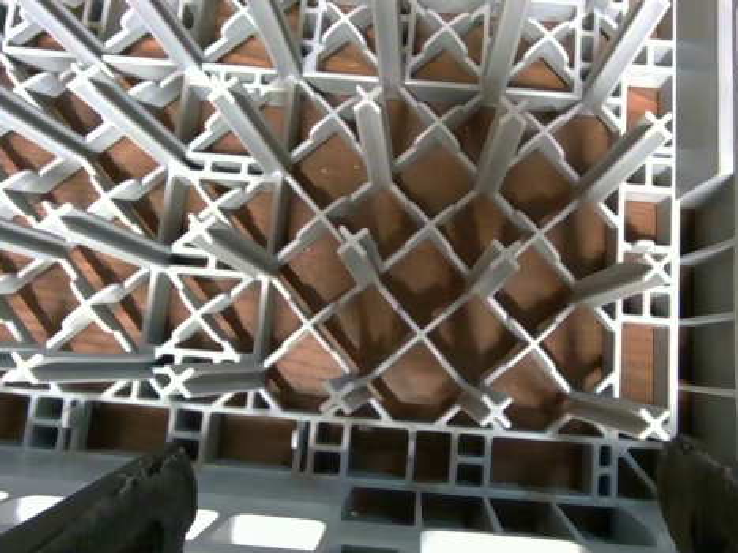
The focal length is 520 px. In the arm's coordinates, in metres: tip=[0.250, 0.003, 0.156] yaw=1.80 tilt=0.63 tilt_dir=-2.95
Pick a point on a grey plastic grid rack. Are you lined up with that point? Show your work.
Grey plastic grid rack: at (11, 54)
Spot straight below the gripper: (409, 408)
Error right in the picture ≈ -0.217 m
Error up in the picture ≈ 0.184 m
Picture right, in the arm's axes = (cos(yaw), sin(yaw)) = (cos(1.80), sin(1.80)) = (-0.227, 0.974)
Picture up, in the arm's axes = (-sin(yaw), cos(yaw)) = (-0.974, -0.227)
Move = error right * picture right + error up * picture up = -0.217 * (-0.227, 0.974) + 0.184 * (-0.974, -0.227) = (-0.130, -0.253) m
Target = tip + move = (0.250, 0.003) + (-0.130, -0.253) = (0.120, -0.250) m
Distance to move = sqrt((-0.130)^2 + (-0.253)^2) = 0.284 m
Lined up (within 0.02 m)? 0.284 >= 0.02, so no
